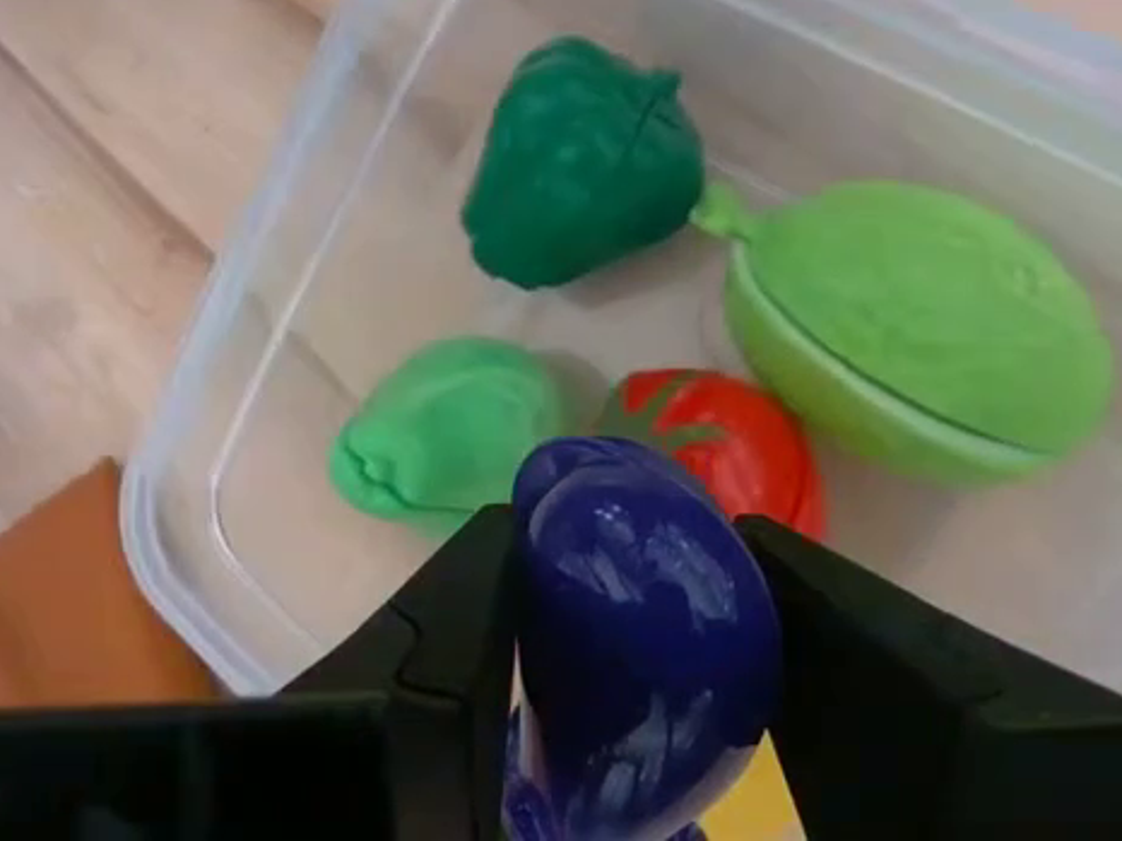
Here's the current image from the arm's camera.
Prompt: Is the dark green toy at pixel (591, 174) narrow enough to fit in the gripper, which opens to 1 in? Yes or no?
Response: no

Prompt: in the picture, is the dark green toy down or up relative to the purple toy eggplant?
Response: up

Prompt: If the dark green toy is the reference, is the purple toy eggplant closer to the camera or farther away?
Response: closer

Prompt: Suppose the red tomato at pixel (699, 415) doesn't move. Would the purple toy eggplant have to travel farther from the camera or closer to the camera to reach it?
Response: farther

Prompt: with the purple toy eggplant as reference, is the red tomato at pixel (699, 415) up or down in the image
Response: up

